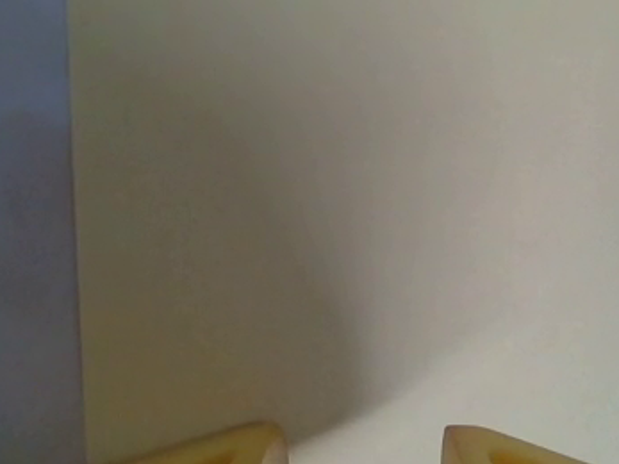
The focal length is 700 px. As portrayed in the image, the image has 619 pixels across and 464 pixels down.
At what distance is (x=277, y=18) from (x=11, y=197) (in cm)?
3.2

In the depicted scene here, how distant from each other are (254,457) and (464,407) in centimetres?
4.8

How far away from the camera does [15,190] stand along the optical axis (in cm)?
6.6

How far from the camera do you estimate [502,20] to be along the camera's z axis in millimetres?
93

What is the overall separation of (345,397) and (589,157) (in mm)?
57

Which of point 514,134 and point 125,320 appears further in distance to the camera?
point 514,134

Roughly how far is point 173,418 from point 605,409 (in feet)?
0.34

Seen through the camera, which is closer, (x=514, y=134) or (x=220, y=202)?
(x=220, y=202)

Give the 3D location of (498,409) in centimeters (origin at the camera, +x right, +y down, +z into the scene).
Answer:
(3.4, 3.2, 12.4)

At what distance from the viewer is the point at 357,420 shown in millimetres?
103

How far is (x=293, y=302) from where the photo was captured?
89 millimetres

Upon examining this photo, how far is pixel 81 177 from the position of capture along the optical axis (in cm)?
6.9

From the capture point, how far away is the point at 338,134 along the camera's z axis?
0.08 metres

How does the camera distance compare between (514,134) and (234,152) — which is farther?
(514,134)

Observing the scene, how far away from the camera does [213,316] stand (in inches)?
3.25

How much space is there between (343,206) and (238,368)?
0.078 ft

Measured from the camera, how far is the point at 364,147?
3.42 inches

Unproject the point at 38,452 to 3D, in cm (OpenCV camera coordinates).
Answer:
(-2.8, 2.3, 7.6)

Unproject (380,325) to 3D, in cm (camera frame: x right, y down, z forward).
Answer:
(1.0, 1.3, 9.9)

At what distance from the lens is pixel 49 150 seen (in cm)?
6.6
